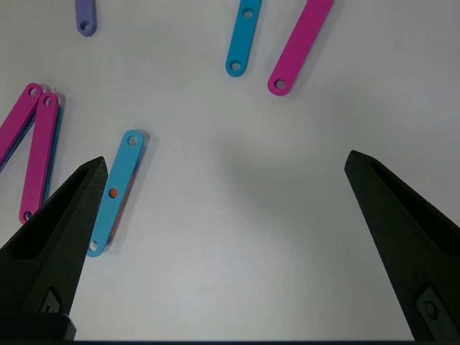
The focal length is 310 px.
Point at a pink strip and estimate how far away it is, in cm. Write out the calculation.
Pixel: (314, 15)
Opposite edges: (288, 39), (309, 50)
Span in pixels = √((309 − 288)² + (50 − 39)²) = 24 px
Physical span ≈ 2.0 cm
Depth = focal length × physical span ÷ span in pixels = 310 × 2.0 ÷ 24 = 25.8 cm
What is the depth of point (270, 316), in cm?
25.5
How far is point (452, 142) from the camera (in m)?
0.246
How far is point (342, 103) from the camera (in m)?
0.264
